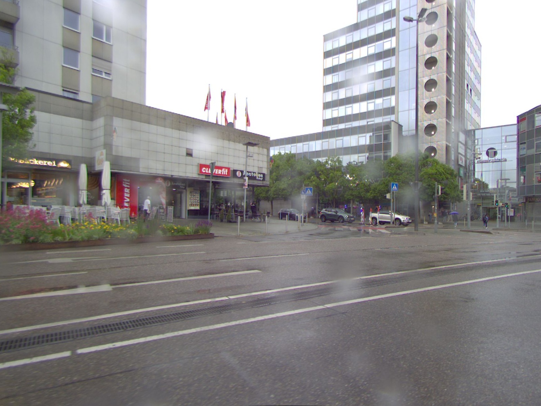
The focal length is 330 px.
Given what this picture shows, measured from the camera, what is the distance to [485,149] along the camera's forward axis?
57.4m

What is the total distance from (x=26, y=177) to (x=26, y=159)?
4757 mm

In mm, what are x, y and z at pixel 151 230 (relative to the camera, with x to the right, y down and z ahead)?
(-4396, 995, 12604)

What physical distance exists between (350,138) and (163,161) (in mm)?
45471

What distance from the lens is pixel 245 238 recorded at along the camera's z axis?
13268mm

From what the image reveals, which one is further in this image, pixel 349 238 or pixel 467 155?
pixel 467 155

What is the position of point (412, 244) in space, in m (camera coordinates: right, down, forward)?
(5.41, 1.53, 12.40)

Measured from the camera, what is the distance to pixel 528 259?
9098 millimetres

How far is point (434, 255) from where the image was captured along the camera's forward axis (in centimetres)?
984

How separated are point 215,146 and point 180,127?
3.45 meters

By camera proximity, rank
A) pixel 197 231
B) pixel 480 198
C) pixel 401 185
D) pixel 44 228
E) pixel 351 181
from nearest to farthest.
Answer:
pixel 44 228 < pixel 197 231 < pixel 401 185 < pixel 351 181 < pixel 480 198

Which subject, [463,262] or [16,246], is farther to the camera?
[16,246]

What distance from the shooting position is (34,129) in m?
21.3

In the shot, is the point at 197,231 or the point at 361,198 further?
the point at 361,198

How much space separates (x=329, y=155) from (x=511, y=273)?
177ft

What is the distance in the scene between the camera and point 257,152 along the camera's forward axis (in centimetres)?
3186

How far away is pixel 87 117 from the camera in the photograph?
23438 millimetres

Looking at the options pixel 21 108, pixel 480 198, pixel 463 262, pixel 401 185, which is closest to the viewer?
pixel 463 262

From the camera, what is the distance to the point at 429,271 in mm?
7327

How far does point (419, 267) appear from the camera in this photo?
7.80 meters

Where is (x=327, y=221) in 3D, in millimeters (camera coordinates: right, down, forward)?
(4658, 1430, 26718)

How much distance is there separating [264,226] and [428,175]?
1401 inches

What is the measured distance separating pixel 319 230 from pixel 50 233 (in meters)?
19.1
